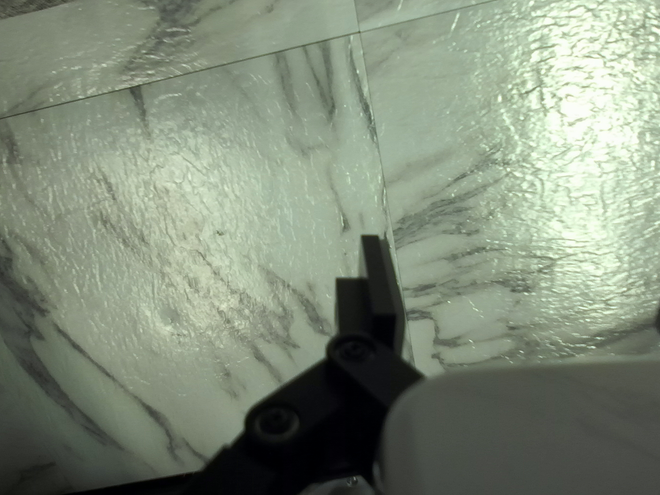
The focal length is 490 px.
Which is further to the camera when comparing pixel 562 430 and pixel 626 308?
pixel 626 308

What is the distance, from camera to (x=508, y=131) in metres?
0.30

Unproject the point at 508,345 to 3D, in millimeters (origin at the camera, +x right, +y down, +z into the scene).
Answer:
(130, 72, 367)

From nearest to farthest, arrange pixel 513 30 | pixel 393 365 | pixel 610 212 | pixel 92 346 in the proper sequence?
pixel 393 365 → pixel 513 30 → pixel 610 212 → pixel 92 346

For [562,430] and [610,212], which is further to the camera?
[610,212]

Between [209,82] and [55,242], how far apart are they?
0.15 meters

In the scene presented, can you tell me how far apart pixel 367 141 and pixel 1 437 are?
0.37 metres

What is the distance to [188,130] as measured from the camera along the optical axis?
29.0cm

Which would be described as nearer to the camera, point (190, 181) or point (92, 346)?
point (190, 181)

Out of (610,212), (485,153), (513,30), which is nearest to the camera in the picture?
(513,30)

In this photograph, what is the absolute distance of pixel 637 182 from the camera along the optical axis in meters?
0.32

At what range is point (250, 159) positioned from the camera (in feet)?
0.98

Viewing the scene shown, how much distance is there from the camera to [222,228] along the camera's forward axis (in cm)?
31.8

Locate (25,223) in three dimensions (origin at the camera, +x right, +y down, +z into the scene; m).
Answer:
(-0.192, -0.015, 0.311)

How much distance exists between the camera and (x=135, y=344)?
1.167 ft

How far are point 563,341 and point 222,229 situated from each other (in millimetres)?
256

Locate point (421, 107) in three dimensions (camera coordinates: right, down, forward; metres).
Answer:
(0.052, -0.080, 0.289)

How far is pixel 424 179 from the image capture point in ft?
1.01

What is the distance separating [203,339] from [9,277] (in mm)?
134

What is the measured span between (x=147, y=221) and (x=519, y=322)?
263mm

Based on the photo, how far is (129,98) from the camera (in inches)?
11.06

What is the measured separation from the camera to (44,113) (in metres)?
0.28

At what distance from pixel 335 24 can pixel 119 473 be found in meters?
0.39
